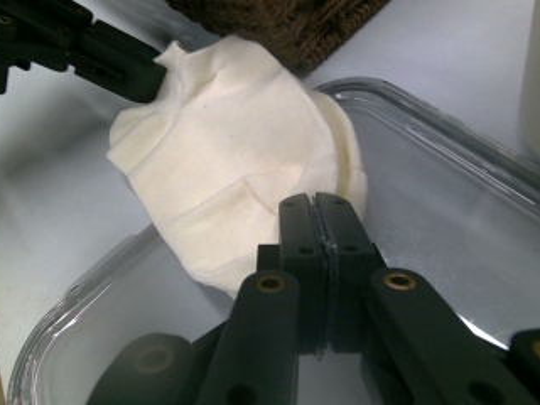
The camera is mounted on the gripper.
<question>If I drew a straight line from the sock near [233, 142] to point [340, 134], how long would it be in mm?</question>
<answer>Roughly 38 millimeters.</answer>
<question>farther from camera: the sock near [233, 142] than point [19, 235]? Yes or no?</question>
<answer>No</answer>
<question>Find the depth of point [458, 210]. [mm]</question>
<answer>Estimated at 121 millimeters.</answer>
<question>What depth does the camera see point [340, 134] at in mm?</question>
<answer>The camera is 115 millimeters from point [340, 134].</answer>
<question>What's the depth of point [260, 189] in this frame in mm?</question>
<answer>117 millimeters from the camera.</answer>
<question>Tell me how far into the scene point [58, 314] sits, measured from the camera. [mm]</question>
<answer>The depth is 163 millimeters.</answer>
